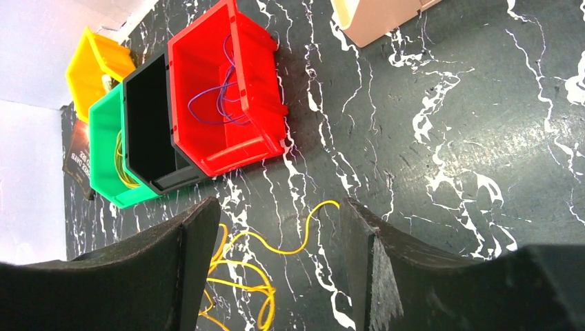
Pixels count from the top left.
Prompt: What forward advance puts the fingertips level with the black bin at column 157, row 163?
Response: Still 22.0 centimetres.

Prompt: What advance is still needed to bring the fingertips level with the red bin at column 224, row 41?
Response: About 28.8 centimetres, forward only.

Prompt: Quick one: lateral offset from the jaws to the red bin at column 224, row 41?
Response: Approximately 7.6 centimetres to the left.

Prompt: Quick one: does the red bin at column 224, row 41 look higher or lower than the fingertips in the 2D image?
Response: The red bin at column 224, row 41 is higher in the 2D image.

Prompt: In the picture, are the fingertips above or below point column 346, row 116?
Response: In the picture, the fingertips are below point column 346, row 116.

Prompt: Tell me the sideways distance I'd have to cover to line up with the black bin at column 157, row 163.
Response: Close to 19.8 centimetres to the left.

